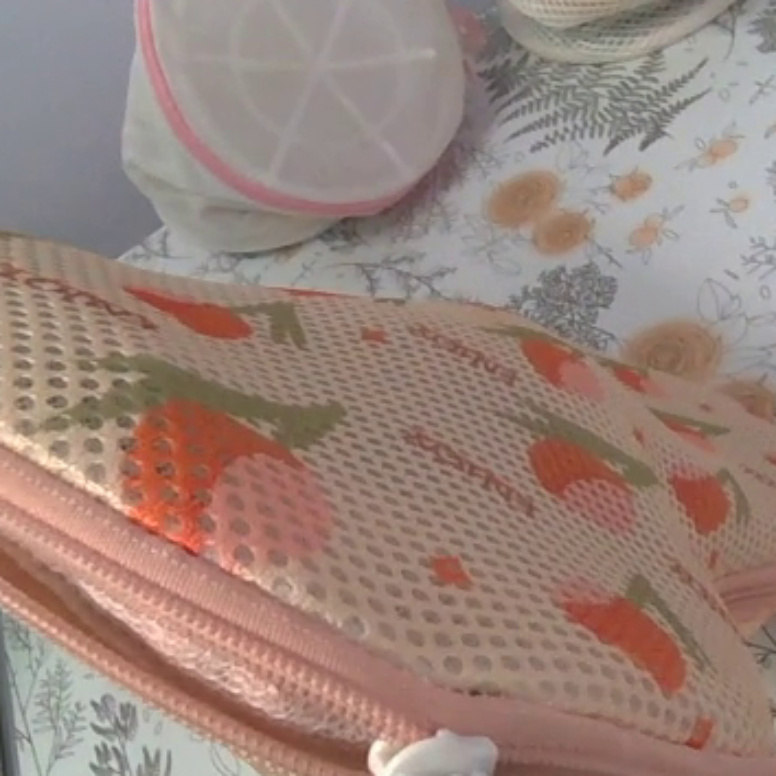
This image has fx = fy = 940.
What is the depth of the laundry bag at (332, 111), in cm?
48.8
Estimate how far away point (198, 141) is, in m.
0.45
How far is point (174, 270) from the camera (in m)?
0.57
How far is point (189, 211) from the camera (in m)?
0.50
